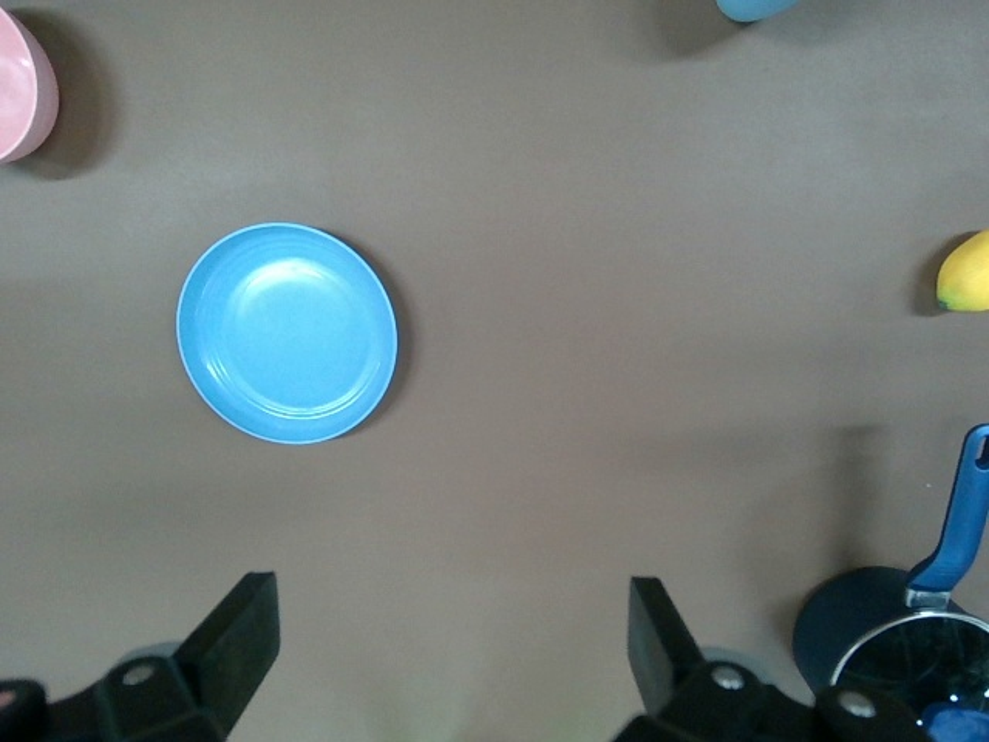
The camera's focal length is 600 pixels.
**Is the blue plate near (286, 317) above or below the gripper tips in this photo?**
The blue plate near (286, 317) appears above the gripper tips in the photo.

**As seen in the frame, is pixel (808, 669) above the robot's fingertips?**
No.

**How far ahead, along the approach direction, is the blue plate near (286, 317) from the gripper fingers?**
39.4 centimetres along the approach axis.

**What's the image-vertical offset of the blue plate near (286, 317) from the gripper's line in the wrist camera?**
Move 6.6 centimetres up.

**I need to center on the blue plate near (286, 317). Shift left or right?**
I'm going with left.

